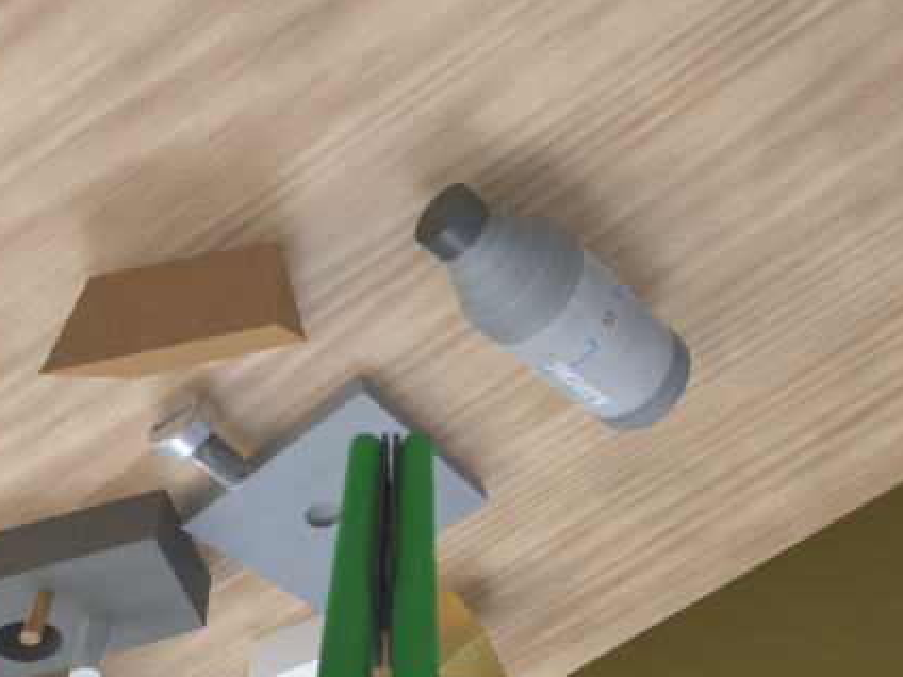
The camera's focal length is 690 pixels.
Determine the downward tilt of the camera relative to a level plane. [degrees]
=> About 55 deg.
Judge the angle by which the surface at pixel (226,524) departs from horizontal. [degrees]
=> About 0 deg.
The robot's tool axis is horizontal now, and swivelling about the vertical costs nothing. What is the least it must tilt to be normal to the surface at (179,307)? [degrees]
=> About 0 deg.
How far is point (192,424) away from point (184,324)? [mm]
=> About 77 mm.
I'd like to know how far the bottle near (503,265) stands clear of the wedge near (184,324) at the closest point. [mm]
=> About 56 mm.
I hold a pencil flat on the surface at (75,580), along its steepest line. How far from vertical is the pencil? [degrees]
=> About 90 deg.
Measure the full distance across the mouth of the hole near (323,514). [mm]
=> About 19 mm.
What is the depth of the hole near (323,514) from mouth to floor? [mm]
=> About 6 mm.
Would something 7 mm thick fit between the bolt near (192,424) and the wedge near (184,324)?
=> Yes.
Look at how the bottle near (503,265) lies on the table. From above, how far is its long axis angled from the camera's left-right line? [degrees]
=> About 45 deg.
